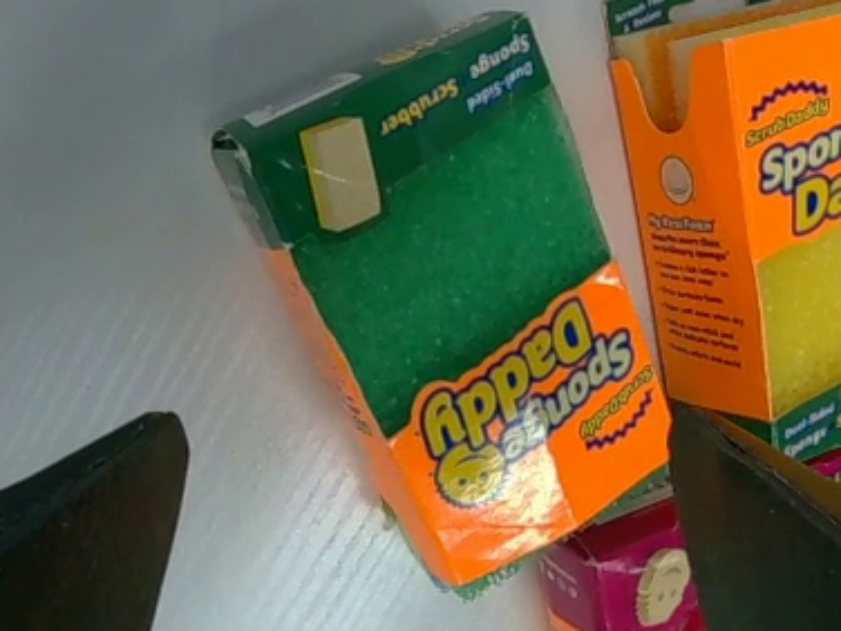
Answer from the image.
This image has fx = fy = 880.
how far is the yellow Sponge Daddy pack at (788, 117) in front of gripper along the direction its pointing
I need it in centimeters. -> About 9.6 cm.
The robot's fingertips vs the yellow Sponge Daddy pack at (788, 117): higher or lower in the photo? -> Lower.
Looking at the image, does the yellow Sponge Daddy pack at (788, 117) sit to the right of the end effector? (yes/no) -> Yes.
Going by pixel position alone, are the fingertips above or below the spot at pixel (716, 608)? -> Above.
